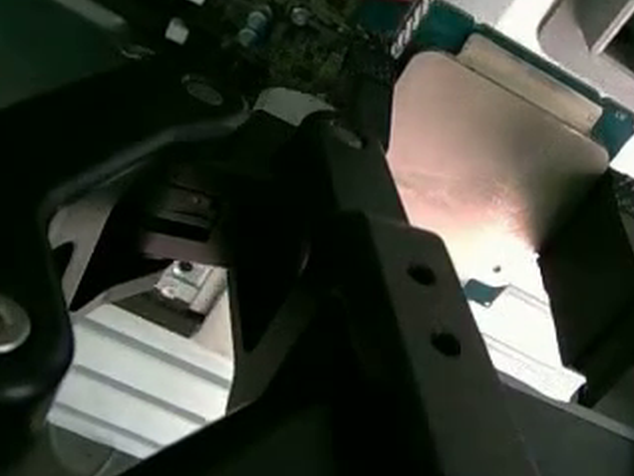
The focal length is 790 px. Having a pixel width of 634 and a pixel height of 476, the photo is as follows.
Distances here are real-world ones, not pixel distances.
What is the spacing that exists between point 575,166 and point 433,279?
0.065 m

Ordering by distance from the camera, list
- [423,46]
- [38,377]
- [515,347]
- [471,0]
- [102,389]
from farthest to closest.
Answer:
[102,389], [515,347], [471,0], [423,46], [38,377]

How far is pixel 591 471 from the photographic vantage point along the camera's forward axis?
0.260 ft

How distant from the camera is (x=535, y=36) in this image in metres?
0.355

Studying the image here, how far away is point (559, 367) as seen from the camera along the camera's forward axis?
18.58 inches

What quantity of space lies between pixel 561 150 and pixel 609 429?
0.211 ft

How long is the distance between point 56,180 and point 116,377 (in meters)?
0.456

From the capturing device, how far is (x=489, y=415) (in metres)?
0.072

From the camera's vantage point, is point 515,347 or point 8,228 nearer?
point 8,228

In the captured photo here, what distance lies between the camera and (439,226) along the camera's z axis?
0.490 feet

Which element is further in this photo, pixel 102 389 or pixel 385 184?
pixel 102 389

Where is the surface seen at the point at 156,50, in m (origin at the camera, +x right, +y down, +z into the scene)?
(-0.067, -0.080, 0.345)

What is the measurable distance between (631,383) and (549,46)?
273 millimetres

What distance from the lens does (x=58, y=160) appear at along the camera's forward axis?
0.088 meters

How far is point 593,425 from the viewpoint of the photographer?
86 millimetres

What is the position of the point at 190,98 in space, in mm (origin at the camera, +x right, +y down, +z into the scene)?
(-16, -19, 107)

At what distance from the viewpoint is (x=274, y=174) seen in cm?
10.8

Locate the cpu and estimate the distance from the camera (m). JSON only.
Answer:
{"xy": [479, 154], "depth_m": 0.140}
